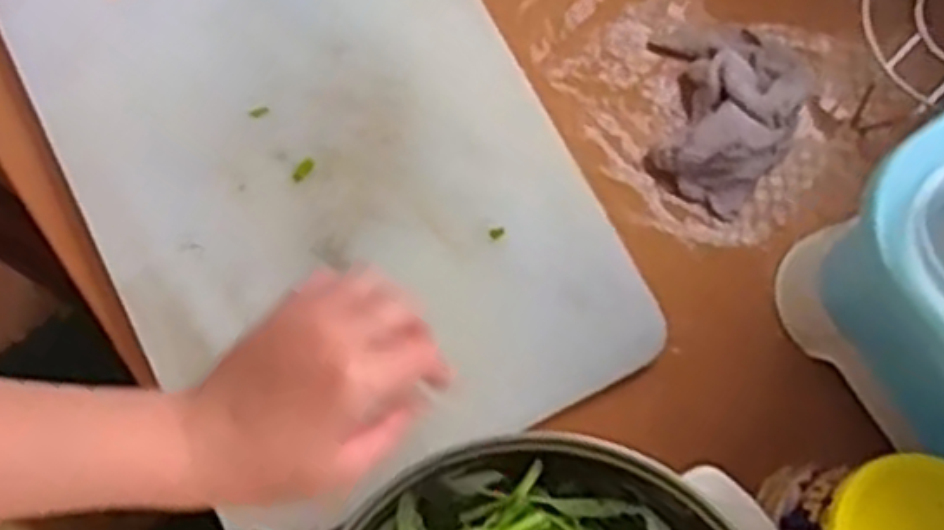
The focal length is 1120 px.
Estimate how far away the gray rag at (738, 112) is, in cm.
63.8
